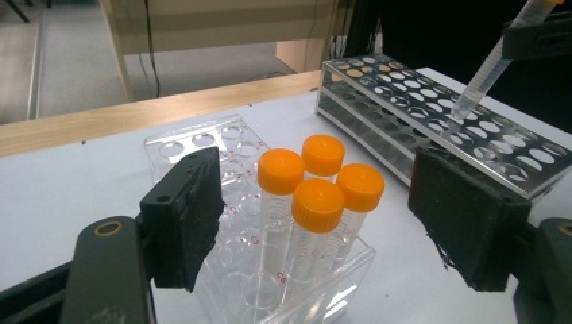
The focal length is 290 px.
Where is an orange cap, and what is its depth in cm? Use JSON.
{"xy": [319, 196], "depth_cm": 11.6}
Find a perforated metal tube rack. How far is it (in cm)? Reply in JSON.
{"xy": [383, 103], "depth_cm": 29.4}
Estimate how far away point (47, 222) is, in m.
0.233
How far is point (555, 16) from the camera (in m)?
0.208
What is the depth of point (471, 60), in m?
1.081
